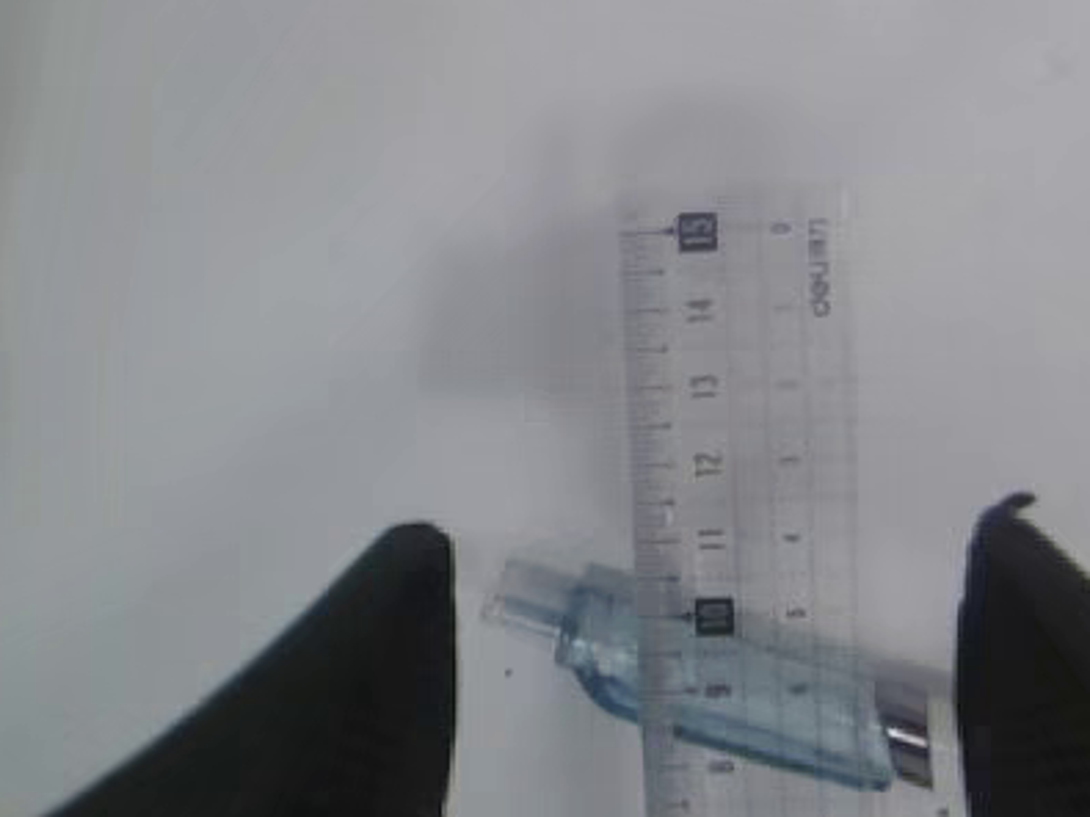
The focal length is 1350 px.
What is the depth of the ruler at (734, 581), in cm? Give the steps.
Real size ≈ 2.9 cm
Endpoints: (638, 586), (853, 577)
Size in pixels = √((853 − 638)² + (586 − 577)²) = 215 px
Distance = focal length × real size / size in pixels = 1350 × 2.9 / 215 = 18.2 cm
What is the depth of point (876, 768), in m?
0.185
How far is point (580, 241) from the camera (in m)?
0.184
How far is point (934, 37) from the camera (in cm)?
18.0
